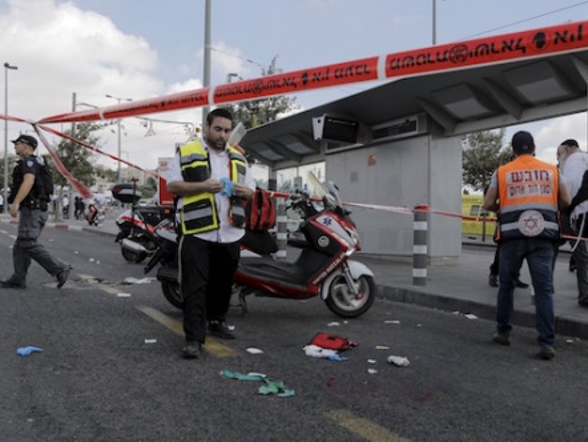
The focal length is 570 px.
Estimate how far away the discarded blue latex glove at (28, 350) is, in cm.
402.3
